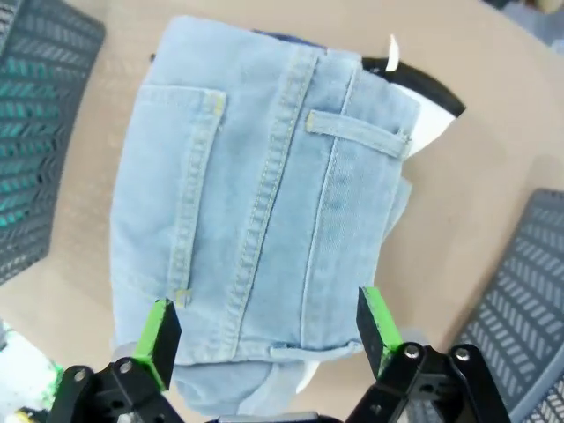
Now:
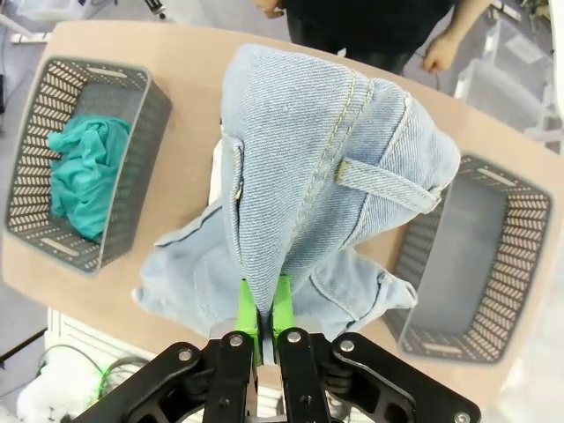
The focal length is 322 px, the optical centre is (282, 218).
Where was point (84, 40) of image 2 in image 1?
out of view
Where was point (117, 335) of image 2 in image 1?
[47, 353]
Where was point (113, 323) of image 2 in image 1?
[41, 339]
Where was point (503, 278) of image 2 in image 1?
out of view
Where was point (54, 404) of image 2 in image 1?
out of view
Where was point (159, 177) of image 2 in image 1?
[76, 151]
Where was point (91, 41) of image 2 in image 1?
out of view
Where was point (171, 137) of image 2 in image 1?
[96, 86]
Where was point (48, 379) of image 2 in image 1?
out of view
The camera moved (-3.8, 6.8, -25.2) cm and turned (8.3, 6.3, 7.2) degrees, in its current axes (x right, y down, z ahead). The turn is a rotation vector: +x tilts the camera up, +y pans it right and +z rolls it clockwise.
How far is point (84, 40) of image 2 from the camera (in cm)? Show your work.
In image 1: out of view, so can't triangulate
Estimated depth ≈ 48.4 cm
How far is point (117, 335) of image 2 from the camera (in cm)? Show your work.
In image 1: (47, 353)
Lens distortion: too large to triangulate
Estimated depth ≈ 53.4 cm
